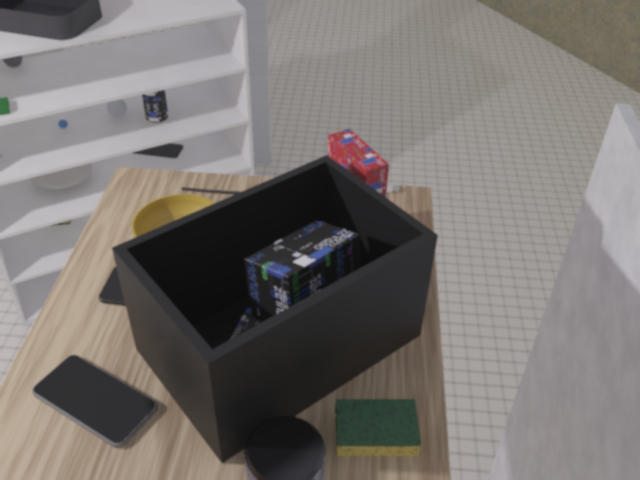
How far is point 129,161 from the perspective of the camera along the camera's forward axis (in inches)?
83.21

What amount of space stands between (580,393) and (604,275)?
0.201 meters

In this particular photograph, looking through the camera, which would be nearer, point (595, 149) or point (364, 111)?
point (595, 149)

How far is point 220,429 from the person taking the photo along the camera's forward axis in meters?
0.699

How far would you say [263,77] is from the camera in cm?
245.7

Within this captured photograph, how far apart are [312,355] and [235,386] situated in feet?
0.326

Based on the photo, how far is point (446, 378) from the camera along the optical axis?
193.0 centimetres

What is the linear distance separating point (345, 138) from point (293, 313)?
1.074 ft

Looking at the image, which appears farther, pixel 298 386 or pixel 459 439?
pixel 459 439

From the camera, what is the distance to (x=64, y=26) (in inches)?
63.24

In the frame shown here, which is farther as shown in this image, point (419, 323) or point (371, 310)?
point (419, 323)

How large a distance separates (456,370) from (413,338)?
1140mm

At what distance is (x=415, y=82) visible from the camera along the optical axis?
3.243 metres

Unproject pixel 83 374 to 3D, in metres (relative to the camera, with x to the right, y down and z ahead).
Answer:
(-0.281, 0.160, 0.813)

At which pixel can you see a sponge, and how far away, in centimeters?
(377, 427), 74.6 centimeters

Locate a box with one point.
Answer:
(299, 267)

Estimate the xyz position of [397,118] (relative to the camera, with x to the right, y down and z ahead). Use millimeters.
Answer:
(339, -531, 2991)

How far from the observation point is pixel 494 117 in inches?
118.66

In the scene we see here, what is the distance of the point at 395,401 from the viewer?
0.772 metres
